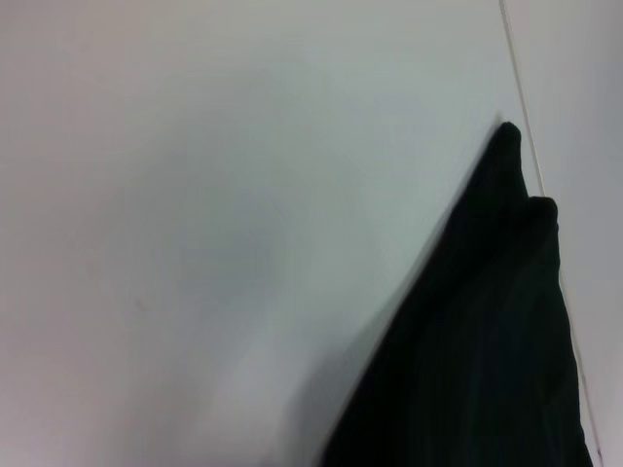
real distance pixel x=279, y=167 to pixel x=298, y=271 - 1.3in
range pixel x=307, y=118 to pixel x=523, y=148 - 7.7in
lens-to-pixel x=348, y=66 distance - 8.1in
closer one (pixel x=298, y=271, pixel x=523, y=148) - pixel x=298, y=271
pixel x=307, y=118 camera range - 7.4in
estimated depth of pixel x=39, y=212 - 4.8in
